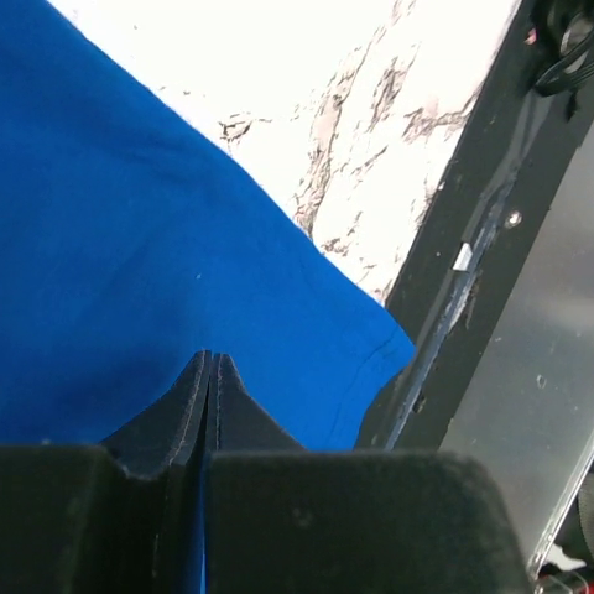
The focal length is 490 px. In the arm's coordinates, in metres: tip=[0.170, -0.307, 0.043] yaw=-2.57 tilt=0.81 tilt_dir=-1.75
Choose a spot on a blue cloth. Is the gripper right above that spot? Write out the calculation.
Blue cloth: at (45, 240)
Spot straight below the gripper: (172, 337)
Offset right in the picture ≈ -0.039 m
Offset up in the picture ≈ 0.039 m
Picture right, in the arm's axes = (cos(yaw), sin(yaw)) = (cos(-2.57), sin(-2.57)) = (-0.841, -0.541)
Picture up, in the arm's axes = (-sin(yaw), cos(yaw)) = (0.541, -0.841)
Move = offset right · picture right + offset up · picture up = -0.039 · (-0.841, -0.541) + 0.039 · (0.541, -0.841) = (0.054, -0.012) m
Goal = tip + move = (0.170, -0.307) + (0.054, -0.012) = (0.224, -0.319) m
Distance to move = √(0.054² + (-0.012)²) = 0.055 m
Lined up (within 0.02 m)? 0.055 ≥ 0.02, so no
